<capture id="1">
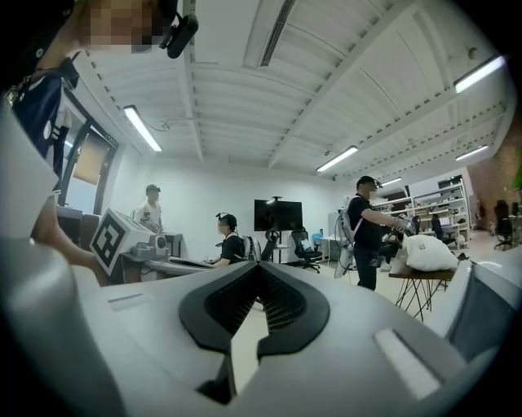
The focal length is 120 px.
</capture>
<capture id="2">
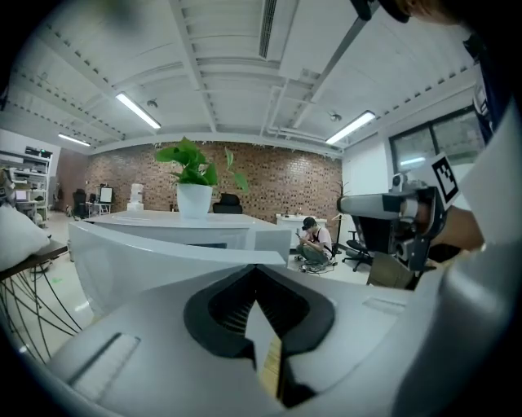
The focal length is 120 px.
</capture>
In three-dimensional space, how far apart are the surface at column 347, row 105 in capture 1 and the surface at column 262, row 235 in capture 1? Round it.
3.1 m
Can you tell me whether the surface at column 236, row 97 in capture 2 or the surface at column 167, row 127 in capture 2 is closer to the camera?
the surface at column 236, row 97 in capture 2
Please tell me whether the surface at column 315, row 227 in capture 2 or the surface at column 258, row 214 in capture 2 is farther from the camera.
the surface at column 258, row 214 in capture 2
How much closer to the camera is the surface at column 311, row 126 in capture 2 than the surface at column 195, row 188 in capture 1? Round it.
0.4 m
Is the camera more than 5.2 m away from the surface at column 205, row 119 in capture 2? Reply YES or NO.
NO
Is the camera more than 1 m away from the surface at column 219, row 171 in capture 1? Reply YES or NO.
YES
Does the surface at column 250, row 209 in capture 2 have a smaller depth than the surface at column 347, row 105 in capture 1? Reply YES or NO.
NO
